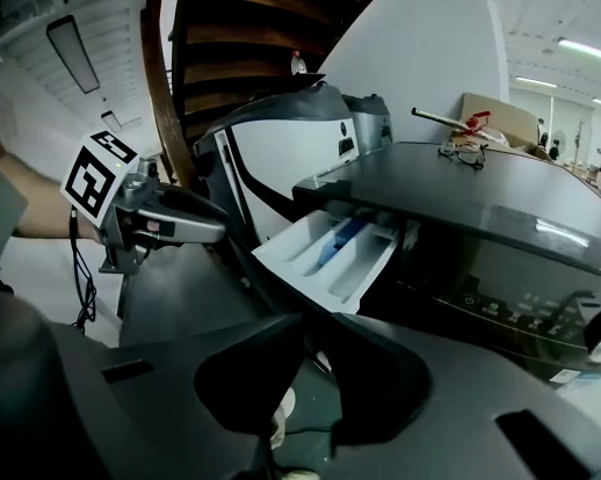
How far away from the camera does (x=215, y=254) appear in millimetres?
1863

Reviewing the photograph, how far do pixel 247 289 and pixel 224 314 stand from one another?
10.31 inches

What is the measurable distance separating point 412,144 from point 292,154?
0.400 m

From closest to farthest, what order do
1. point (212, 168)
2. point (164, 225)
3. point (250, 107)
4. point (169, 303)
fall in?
point (164, 225) → point (250, 107) → point (212, 168) → point (169, 303)

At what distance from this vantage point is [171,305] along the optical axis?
4.639ft

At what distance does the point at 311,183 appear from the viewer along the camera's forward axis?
293 millimetres

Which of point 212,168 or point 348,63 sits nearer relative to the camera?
point 212,168

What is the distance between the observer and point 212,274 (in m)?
1.632

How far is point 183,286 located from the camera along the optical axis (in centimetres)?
157.3

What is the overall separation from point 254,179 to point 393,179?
0.479 metres

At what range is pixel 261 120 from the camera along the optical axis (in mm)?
446

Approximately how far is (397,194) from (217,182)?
73.6 centimetres

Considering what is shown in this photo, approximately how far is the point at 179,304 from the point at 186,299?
0.261 ft

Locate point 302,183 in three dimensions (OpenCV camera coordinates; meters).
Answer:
(0.002, -0.101, 0.305)

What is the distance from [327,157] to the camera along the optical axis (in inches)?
20.73

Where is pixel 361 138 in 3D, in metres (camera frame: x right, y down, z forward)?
(0.361, -0.618, 0.918)

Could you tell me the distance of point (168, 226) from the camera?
0.176 m

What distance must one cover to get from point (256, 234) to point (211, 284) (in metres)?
1.078

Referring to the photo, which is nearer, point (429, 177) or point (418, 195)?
point (418, 195)

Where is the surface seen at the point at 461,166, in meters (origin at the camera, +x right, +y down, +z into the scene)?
(0.307, -0.139, 0.237)

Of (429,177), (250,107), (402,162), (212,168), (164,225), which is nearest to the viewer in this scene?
(164,225)

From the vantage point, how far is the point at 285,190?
0.555 m

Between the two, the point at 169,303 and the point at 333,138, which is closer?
the point at 333,138
